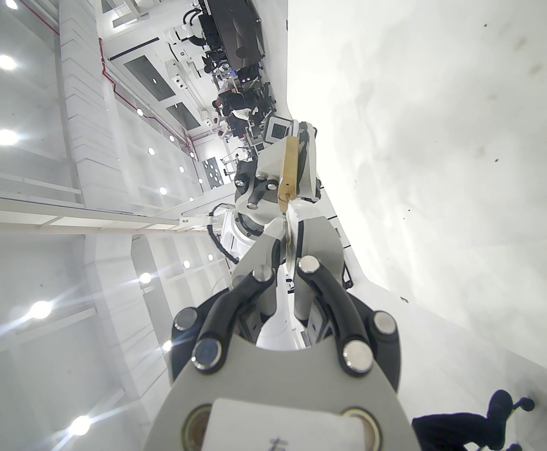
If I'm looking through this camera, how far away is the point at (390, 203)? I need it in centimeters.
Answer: 30.7 centimeters
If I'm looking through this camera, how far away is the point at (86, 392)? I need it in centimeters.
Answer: 202.2 centimeters
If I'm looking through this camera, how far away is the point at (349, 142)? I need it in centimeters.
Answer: 35.8 centimeters
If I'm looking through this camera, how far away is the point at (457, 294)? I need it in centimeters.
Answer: 24.0 centimeters
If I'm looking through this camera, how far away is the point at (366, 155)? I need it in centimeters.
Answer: 32.1 centimeters
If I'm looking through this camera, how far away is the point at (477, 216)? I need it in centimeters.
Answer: 17.4 centimeters
